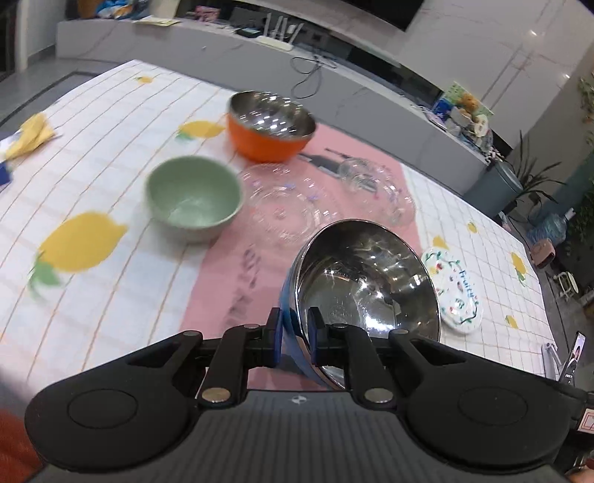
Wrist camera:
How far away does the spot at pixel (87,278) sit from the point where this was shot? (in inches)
7.7
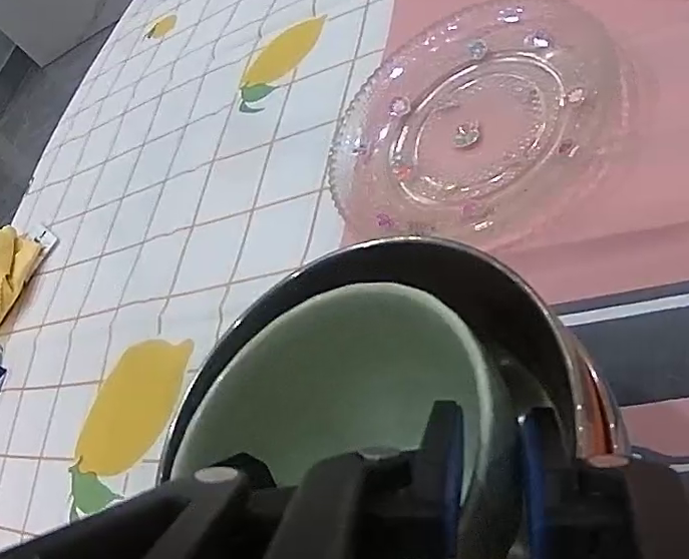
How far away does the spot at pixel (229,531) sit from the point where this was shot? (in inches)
3.3
